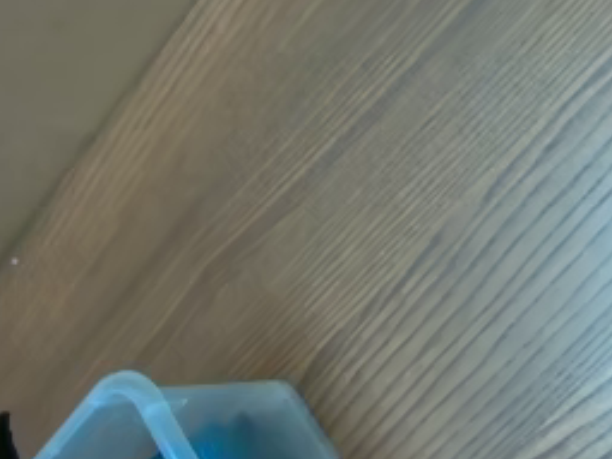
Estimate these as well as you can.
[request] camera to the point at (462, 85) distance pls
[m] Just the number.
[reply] 0.451
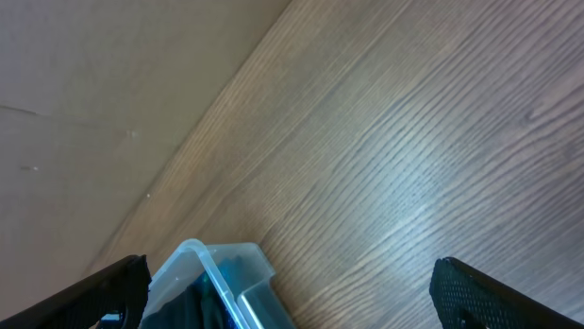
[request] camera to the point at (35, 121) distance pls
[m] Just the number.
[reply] 0.416
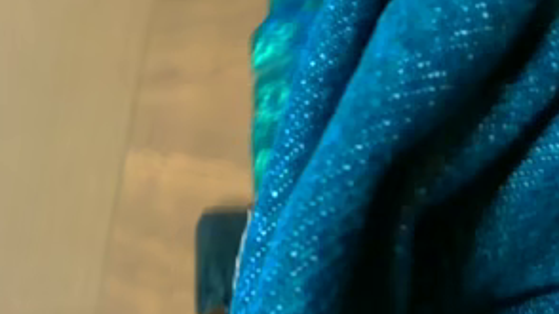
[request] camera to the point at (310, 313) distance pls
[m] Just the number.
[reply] 0.061
